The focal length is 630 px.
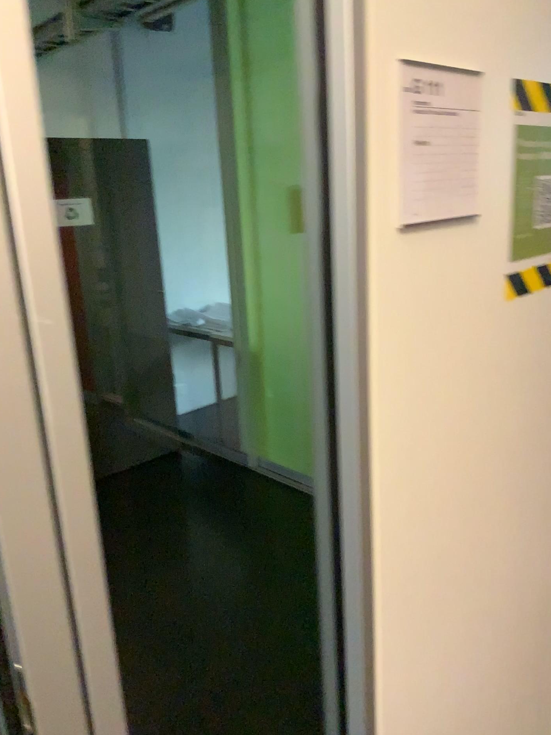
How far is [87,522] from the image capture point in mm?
595

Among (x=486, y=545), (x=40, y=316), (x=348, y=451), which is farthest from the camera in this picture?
(x=486, y=545)

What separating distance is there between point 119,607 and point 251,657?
610 mm

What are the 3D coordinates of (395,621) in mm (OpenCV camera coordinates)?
(200, 424, 1049)

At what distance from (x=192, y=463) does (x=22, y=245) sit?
3.41m

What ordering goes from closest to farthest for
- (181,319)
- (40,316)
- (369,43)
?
(40,316) < (369,43) < (181,319)

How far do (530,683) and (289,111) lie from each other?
249 cm

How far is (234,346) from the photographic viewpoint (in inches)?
140

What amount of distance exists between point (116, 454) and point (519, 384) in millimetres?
2921

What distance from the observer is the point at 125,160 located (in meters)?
3.47

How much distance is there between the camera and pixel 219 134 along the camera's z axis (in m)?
3.32

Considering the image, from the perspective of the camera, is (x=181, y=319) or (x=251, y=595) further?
(x=181, y=319)

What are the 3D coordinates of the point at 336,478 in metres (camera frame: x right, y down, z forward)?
(0.09, 0.17, 0.95)

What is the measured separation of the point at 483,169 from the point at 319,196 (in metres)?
0.32

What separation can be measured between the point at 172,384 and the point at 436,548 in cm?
356

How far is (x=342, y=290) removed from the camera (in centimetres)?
85

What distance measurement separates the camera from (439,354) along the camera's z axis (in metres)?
1.00

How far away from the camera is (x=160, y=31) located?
13.5 ft

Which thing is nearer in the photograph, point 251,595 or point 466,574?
point 466,574

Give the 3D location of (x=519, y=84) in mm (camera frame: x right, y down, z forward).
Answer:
(409, -476, 1045)

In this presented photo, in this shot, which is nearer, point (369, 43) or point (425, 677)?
point (369, 43)

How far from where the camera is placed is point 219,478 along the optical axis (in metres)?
3.64

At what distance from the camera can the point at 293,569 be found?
8.92ft
